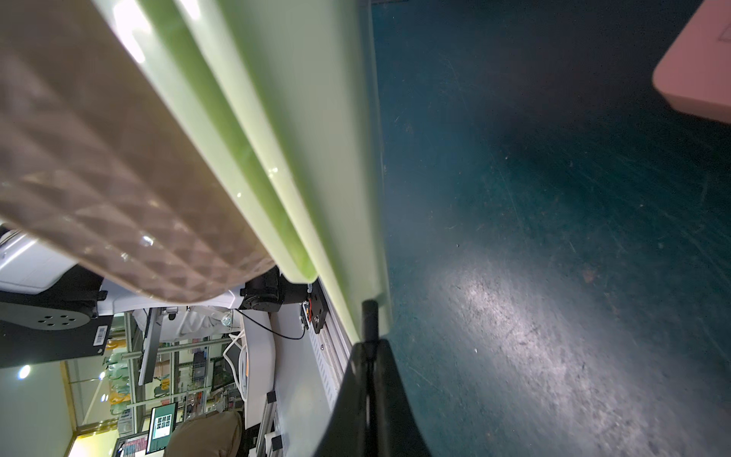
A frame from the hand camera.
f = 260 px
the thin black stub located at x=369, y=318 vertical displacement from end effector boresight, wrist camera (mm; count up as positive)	15
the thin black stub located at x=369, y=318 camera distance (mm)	93
